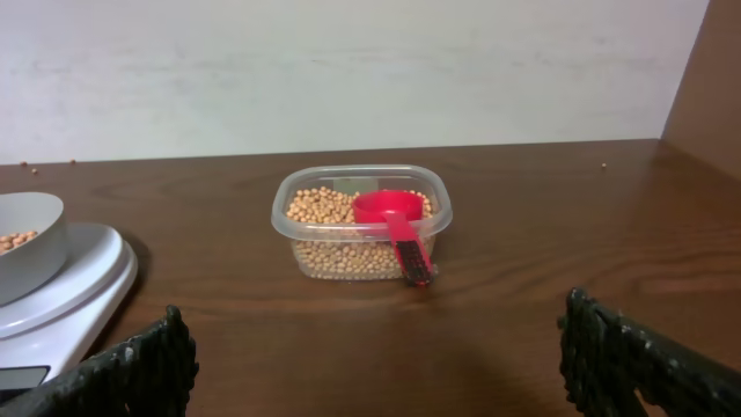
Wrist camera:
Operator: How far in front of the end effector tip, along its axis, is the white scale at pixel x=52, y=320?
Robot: Approx. 15.1 cm
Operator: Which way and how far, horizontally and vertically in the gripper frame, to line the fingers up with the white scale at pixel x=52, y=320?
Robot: 24.4 cm left, then 12.8 cm down
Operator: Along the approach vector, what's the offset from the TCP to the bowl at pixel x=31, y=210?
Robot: Approx. 23.4 cm
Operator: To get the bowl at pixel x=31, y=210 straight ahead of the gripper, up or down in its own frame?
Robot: Down
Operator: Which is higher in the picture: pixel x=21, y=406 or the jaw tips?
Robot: The jaw tips
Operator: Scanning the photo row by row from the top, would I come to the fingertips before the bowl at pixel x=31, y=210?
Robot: No
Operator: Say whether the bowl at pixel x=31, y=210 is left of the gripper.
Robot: Yes
